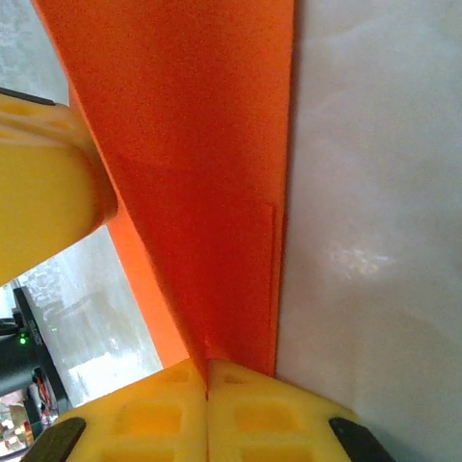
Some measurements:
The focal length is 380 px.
How far do I need to slide sideways to line up with the paper at 199,173?
left: 0.002 m
please estimate depth for the paper at 199,173
0.068 m
What vertical offset, in the gripper frame, lies between the paper at 199,173 and the gripper's approach axis?
up: 0.053 m
